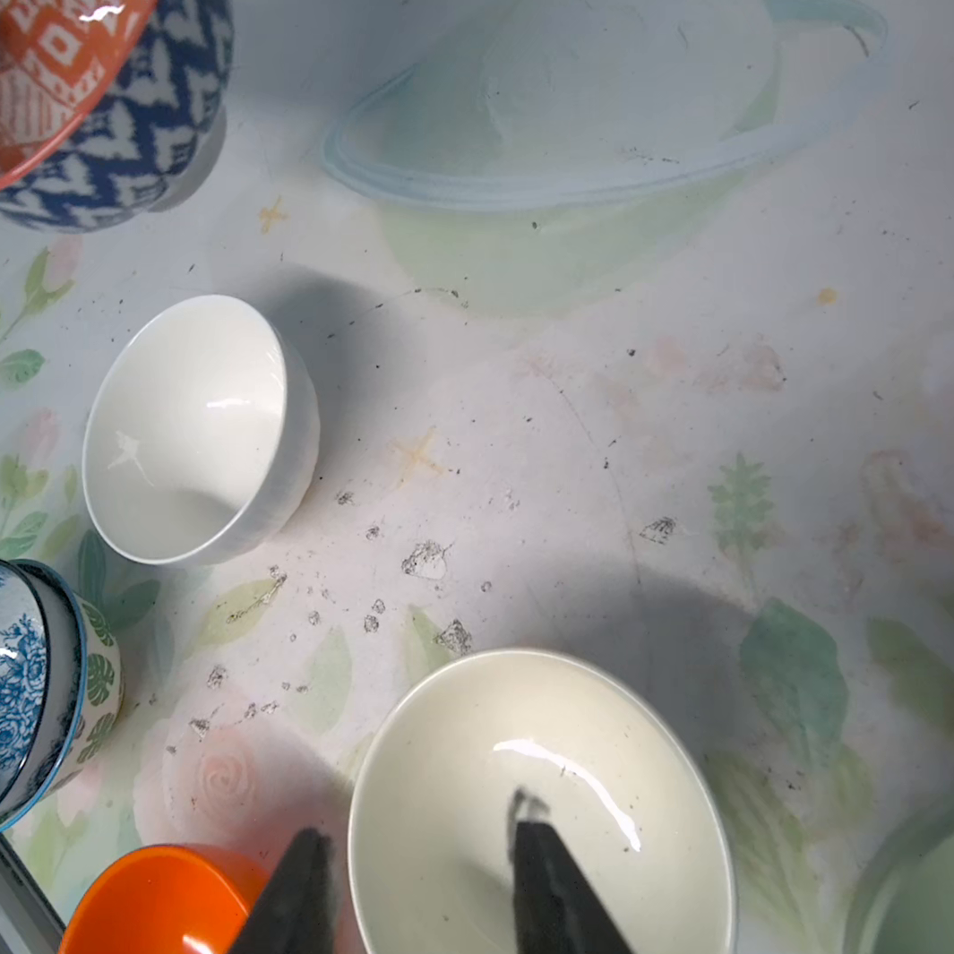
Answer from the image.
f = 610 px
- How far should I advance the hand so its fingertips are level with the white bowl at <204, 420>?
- About 23.9 cm.
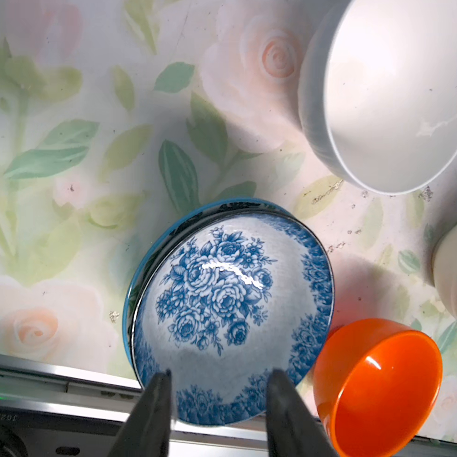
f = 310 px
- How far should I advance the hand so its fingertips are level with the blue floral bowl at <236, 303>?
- About 9.7 cm.
